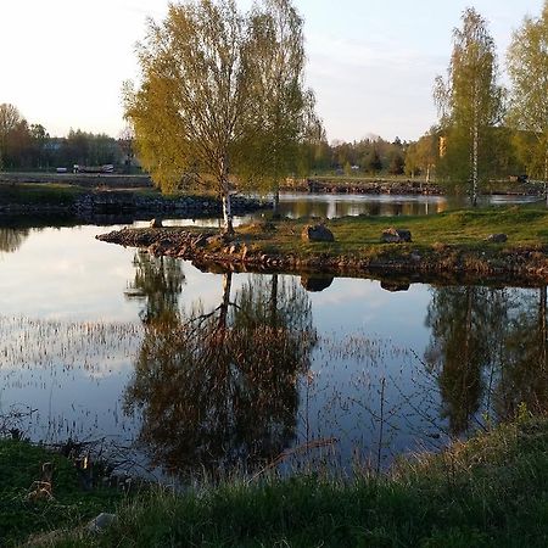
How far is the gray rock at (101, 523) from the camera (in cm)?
625.8
